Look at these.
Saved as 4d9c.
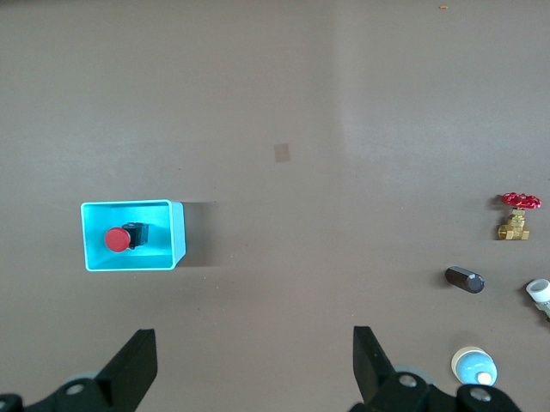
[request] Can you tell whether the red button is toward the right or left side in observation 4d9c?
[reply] left
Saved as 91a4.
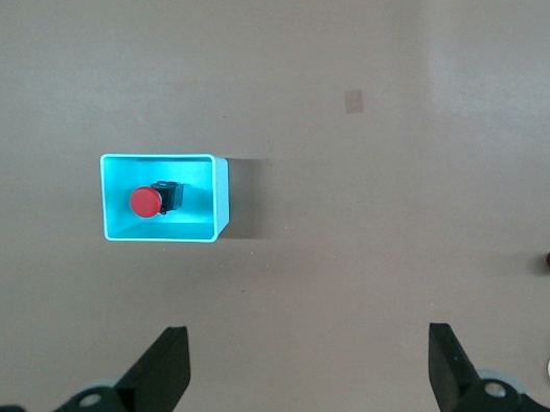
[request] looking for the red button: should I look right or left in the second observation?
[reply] left
